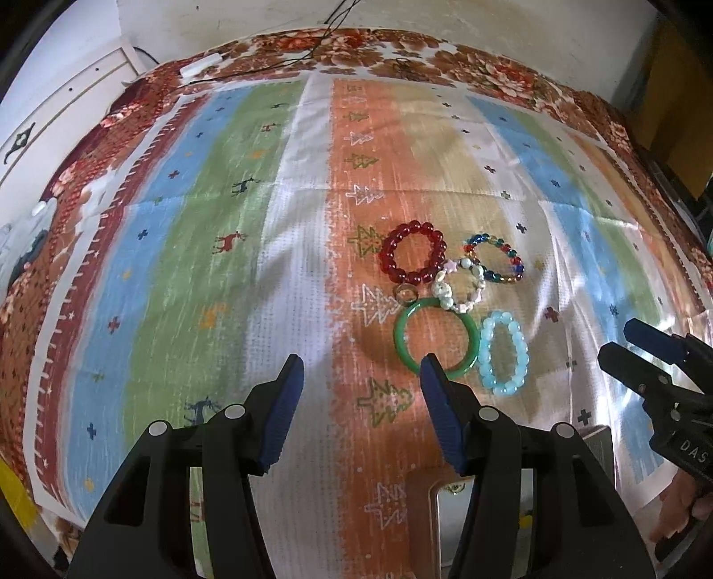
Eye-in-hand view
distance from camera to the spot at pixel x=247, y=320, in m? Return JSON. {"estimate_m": 0.212}
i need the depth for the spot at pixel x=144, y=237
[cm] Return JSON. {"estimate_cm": 24.7}
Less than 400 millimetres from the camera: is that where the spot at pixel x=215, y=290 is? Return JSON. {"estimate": true}
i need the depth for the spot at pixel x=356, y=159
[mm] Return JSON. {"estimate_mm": 329}
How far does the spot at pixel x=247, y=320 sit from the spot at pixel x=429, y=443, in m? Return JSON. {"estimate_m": 0.174}
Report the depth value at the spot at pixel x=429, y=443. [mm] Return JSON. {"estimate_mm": 179}
